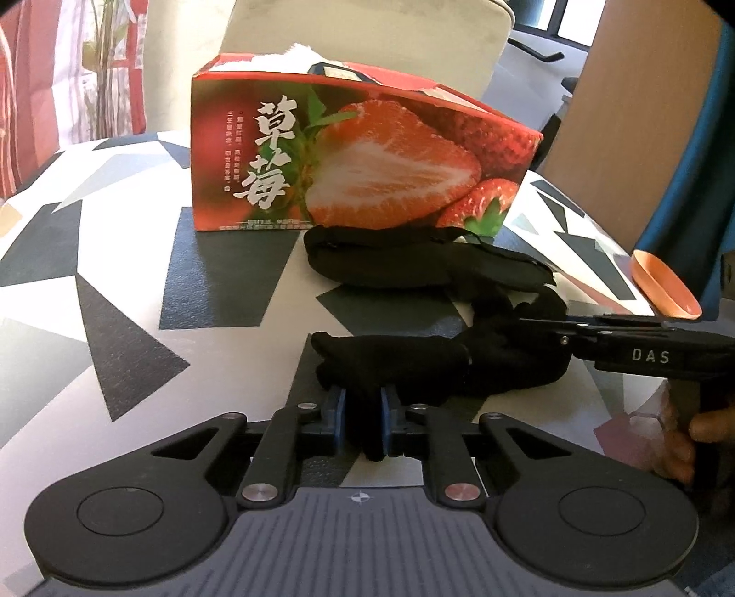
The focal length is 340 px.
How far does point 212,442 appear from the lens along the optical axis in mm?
76

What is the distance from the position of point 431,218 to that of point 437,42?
1.052 ft

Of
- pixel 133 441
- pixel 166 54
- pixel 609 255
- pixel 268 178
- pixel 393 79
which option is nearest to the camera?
pixel 133 441

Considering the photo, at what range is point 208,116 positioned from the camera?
0.186 meters

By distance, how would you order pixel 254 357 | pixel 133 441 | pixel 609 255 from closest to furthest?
pixel 133 441, pixel 254 357, pixel 609 255

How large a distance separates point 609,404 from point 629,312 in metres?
0.182

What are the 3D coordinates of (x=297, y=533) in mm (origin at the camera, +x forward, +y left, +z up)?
(48, 11, -38)

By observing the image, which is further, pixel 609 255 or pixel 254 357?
pixel 609 255

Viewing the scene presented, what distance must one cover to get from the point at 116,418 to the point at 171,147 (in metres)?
0.385

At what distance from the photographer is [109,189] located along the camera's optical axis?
10.76 inches

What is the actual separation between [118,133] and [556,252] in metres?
0.841

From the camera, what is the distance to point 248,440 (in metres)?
0.088

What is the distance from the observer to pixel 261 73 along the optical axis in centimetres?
17.8

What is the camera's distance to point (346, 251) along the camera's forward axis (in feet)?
0.819

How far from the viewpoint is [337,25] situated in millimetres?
343

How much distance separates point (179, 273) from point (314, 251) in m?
0.098

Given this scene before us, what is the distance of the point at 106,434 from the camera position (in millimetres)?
127

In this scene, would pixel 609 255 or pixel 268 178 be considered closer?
pixel 268 178

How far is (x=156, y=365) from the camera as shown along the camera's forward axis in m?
0.163

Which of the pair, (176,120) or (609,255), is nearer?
(609,255)

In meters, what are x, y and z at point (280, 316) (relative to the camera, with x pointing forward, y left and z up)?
(0.209, 0.050, -0.004)

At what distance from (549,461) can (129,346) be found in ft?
0.670

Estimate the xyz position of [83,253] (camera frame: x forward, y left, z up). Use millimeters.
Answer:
(205, 222, 46)
